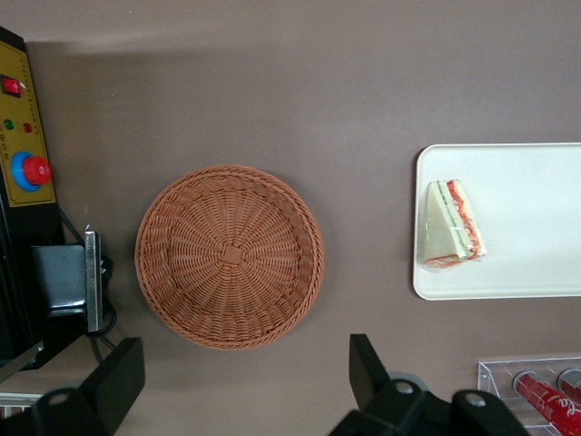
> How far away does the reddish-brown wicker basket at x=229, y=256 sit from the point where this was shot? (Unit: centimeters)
58 cm
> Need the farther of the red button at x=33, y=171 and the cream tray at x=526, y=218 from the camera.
The cream tray
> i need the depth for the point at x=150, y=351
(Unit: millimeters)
622 mm
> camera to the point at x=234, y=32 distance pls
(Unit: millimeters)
554 mm
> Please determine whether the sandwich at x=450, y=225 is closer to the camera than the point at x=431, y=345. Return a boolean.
True
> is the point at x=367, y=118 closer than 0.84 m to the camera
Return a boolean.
True
